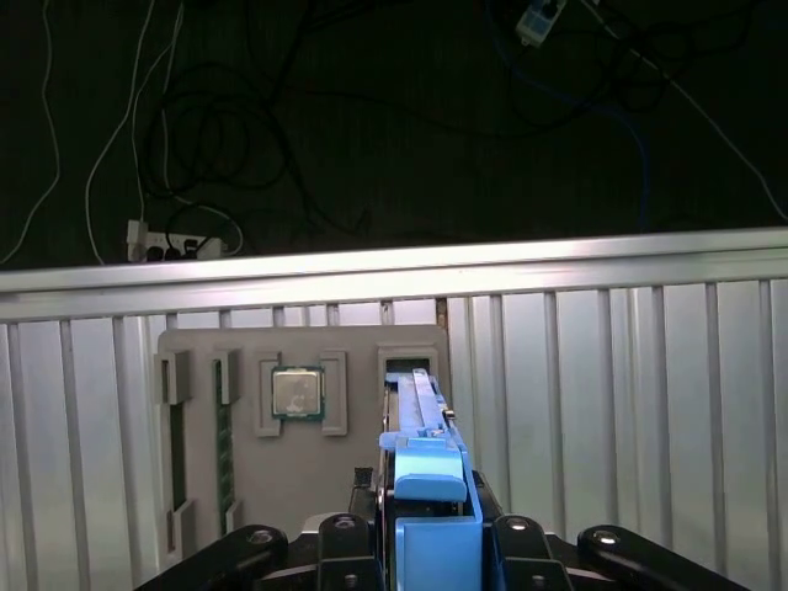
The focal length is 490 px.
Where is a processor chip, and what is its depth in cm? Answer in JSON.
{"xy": [297, 393], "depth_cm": 33.9}
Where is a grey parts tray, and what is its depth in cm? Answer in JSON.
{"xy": [321, 493], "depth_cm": 35.3}
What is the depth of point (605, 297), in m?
0.358
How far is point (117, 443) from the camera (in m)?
0.360
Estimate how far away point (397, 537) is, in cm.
11.1
